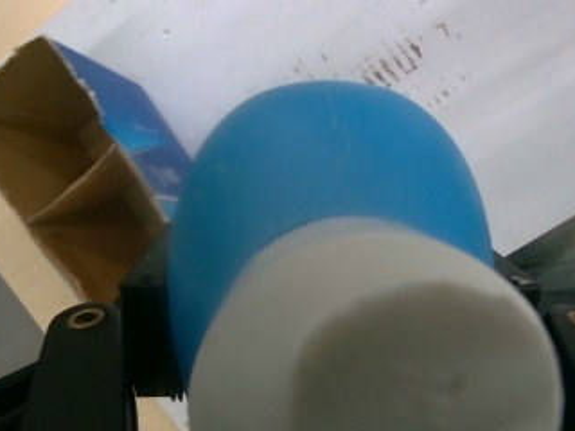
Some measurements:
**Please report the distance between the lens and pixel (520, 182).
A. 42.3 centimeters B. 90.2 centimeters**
A.

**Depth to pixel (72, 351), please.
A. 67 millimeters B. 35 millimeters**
A.

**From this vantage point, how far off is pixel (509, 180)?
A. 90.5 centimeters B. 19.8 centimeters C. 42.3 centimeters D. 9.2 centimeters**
C.

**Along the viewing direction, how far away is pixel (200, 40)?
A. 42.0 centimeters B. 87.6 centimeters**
A.

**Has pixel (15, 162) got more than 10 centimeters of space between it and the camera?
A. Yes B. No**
A.

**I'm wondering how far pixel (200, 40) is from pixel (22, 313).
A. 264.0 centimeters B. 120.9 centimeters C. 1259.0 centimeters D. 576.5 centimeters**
B.

